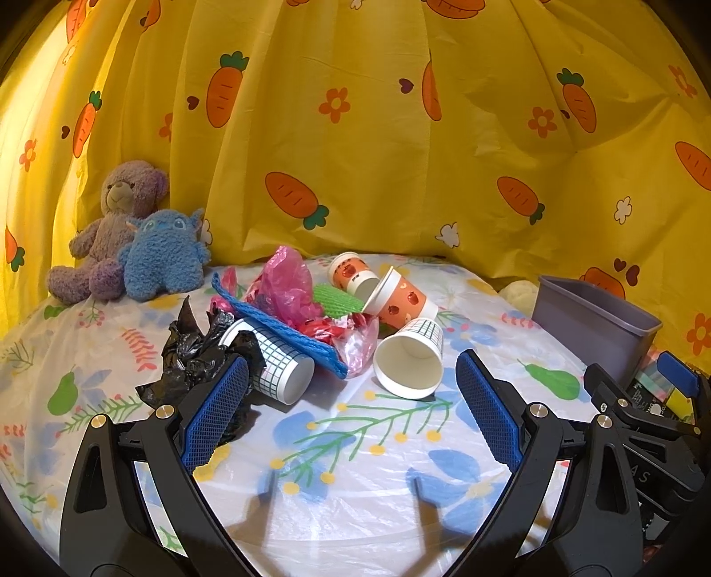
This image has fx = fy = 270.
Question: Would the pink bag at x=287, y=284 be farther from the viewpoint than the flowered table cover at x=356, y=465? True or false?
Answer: True.

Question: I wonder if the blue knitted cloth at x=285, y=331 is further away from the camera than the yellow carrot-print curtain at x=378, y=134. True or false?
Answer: False.

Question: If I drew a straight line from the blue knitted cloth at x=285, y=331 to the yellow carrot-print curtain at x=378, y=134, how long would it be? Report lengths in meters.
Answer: 0.419 m.

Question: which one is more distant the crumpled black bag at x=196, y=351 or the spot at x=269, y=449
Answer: The crumpled black bag at x=196, y=351.

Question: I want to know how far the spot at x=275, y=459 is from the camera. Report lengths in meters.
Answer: 0.172 m.

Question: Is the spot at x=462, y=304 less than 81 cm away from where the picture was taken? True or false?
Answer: True.

